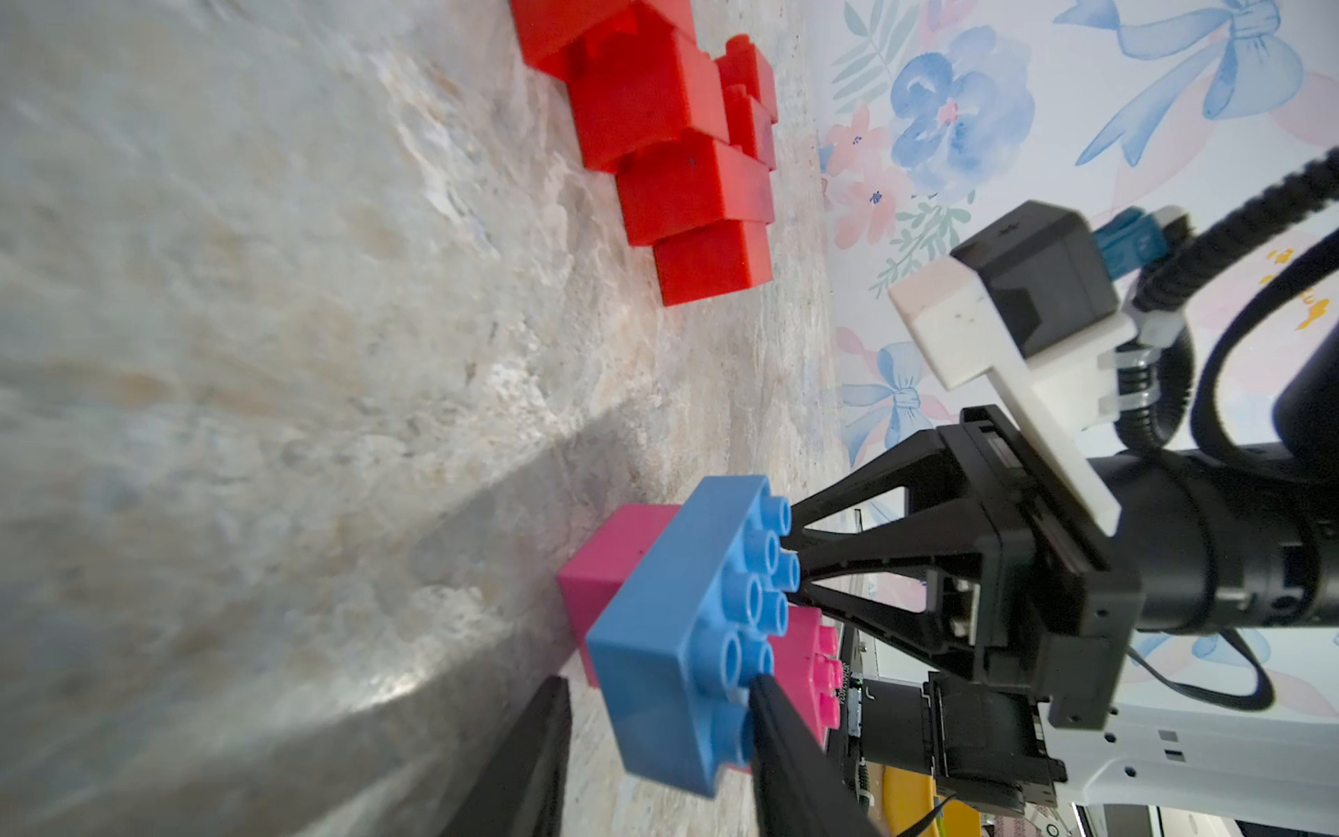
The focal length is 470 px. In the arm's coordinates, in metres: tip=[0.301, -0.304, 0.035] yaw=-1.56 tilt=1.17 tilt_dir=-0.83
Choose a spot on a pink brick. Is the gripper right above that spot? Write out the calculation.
Pink brick: at (616, 559)
Where the gripper would land: (569, 673)
Offset right in the image ~ 0.002 m
Offset up in the image ~ 0.024 m
Image right, in the arm's axes = (cos(yaw), sin(yaw)) = (cos(-1.56), sin(-1.56)) = (0.011, -1.000)
Image up, in the arm's axes = (-sin(yaw), cos(yaw)) = (1.000, 0.011)
Move = offset right * image right + offset up * image up = 0.002 * (0.011, -1.000) + 0.024 * (1.000, 0.011) = (0.024, -0.002) m
Goal = tip + move = (0.301, -0.304) + (0.024, -0.002) = (0.325, -0.306) m
Length of the move = sqrt(0.024**2 + (-0.002)**2) = 0.024 m
Lined up (within 0.02 m)? 0.024 >= 0.02, so no
